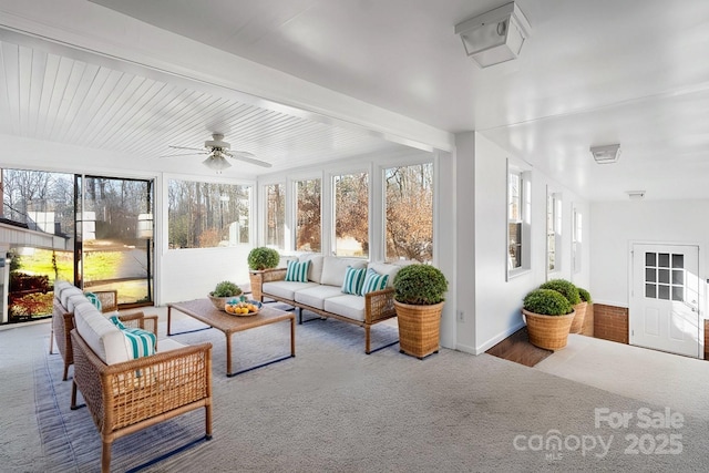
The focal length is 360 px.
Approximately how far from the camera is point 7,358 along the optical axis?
3.68 meters

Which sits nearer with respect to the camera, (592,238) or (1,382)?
(1,382)

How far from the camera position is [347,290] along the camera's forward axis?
4691 millimetres

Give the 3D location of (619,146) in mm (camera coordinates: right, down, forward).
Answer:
(2735, -925, 3719)

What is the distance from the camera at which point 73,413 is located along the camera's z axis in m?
2.62

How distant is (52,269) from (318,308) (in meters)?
3.99

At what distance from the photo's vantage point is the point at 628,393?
309 cm

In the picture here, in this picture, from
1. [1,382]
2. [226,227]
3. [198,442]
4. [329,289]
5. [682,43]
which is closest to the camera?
[682,43]

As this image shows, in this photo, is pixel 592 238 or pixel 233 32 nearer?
pixel 233 32

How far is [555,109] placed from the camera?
2.87 m

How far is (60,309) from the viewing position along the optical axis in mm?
3100

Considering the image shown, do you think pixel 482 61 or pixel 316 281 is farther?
pixel 316 281

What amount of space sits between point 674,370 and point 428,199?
10.1 ft

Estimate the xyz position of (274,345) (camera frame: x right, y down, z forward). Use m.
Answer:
(-0.91, 1.23, 4.10)

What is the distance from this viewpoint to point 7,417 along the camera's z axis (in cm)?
256

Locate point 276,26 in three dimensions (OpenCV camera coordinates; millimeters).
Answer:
(-394, -1061, 1818)

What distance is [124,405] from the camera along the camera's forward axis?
2.01 meters

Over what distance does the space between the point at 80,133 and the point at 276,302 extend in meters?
3.52

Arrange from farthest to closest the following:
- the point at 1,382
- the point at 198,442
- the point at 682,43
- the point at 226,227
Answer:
the point at 226,227
the point at 1,382
the point at 198,442
the point at 682,43

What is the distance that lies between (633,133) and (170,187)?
21.4 feet

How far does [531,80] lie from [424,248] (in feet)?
8.75

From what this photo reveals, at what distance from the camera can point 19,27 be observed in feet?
4.85

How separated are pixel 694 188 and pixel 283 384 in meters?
6.46
